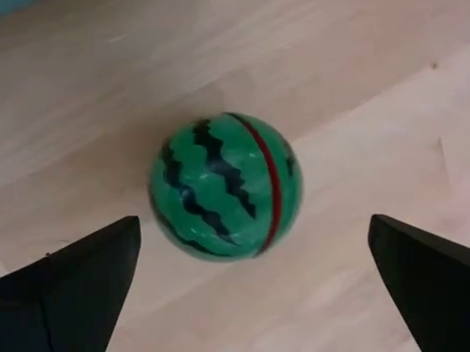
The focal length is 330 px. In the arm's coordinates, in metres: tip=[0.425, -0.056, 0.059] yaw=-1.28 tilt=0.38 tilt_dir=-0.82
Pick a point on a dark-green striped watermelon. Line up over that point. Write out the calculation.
Dark-green striped watermelon: at (226, 187)
Where the gripper would land: (252, 226)
Offset right in the image ≈ -0.008 m
Offset up in the image ≈ 0.014 m
Image right, in the arm's axes = (cos(yaw), sin(yaw)) = (cos(-1.28), sin(-1.28)) = (0.287, -0.958)
Image up, in the arm's axes = (-sin(yaw), cos(yaw)) = (0.958, 0.287)
Move = offset right × image right + offset up × image up = -0.008 × (0.287, -0.958) + 0.014 × (0.958, 0.287) = (0.011, 0.012) m
New position = tip + move = (0.425, -0.056) + (0.011, 0.012) = (0.436, -0.044) m
Length of the move = √(0.011² + 0.012²) = 0.016 m
Already lined up (within 0.02 m)? 0.016 < 0.02, so yes
